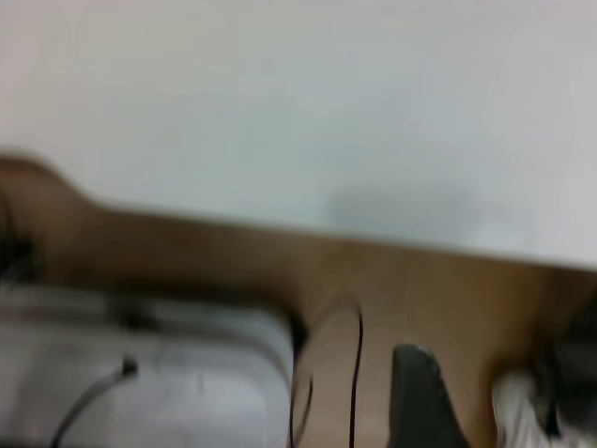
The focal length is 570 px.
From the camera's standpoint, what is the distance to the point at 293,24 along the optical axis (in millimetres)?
381

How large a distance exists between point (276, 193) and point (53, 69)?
0.559 feet

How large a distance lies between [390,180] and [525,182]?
91 mm

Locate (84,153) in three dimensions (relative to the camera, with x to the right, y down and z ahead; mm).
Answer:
(-145, -48, 390)

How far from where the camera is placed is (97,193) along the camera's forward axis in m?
0.395

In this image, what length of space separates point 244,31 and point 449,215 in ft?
0.610

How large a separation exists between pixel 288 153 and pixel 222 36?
0.089 meters

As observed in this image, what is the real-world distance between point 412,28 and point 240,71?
117mm

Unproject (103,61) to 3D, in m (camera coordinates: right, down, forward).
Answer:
(-0.130, -0.109, 0.384)

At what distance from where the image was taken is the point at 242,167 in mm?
392

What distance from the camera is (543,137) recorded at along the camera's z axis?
1.279ft

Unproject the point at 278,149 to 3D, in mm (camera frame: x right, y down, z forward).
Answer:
(-14, -51, 391)

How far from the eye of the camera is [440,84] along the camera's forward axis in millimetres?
386

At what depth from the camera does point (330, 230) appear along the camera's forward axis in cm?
39.8

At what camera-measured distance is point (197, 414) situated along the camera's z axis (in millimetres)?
413

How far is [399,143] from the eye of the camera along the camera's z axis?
1.280 feet

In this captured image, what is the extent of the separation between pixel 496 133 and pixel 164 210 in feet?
0.760

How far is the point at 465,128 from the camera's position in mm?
389
